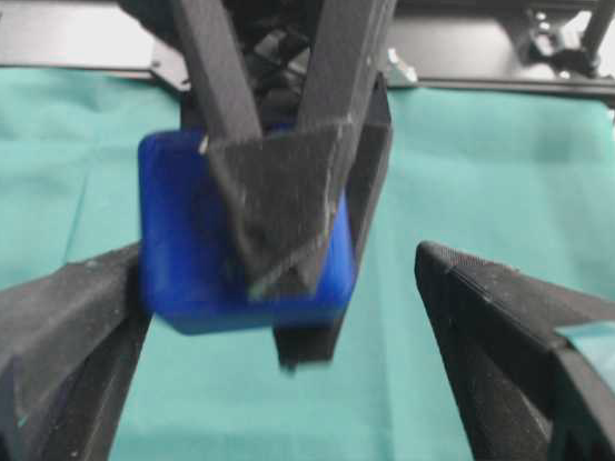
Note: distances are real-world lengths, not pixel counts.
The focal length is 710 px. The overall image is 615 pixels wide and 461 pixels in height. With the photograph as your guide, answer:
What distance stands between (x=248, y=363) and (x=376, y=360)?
8.9cm

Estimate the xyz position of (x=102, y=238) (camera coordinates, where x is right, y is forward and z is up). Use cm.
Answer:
(-15.9, 54.4, -0.6)

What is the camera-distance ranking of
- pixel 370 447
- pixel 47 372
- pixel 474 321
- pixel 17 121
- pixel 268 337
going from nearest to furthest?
1. pixel 47 372
2. pixel 474 321
3. pixel 370 447
4. pixel 268 337
5. pixel 17 121

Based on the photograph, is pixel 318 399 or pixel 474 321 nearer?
pixel 474 321

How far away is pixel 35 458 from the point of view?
93 mm

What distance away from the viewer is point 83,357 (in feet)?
0.363

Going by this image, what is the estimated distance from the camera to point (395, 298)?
53.0 centimetres

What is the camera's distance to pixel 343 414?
46.6 centimetres

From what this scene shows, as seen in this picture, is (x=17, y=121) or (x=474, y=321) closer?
(x=474, y=321)

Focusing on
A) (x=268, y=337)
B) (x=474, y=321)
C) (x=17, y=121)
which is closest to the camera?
(x=474, y=321)

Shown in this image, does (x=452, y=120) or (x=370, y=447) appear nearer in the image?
(x=370, y=447)

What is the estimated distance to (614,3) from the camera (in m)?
0.702

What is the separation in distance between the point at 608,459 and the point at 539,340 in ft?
0.063

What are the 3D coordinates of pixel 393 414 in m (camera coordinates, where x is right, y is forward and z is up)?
(0.056, 0.469, -0.122)

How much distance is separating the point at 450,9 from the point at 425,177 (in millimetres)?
271

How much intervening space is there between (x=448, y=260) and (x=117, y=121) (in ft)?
1.743

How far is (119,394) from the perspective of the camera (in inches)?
5.31

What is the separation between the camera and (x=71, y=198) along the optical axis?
1.861ft

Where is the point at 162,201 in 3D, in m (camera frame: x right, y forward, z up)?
(-0.022, 0.108, 0.004)

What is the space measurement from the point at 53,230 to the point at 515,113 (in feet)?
1.389

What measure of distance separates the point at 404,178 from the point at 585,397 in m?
0.525

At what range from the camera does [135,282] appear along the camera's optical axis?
133mm

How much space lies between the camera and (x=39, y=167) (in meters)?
0.586
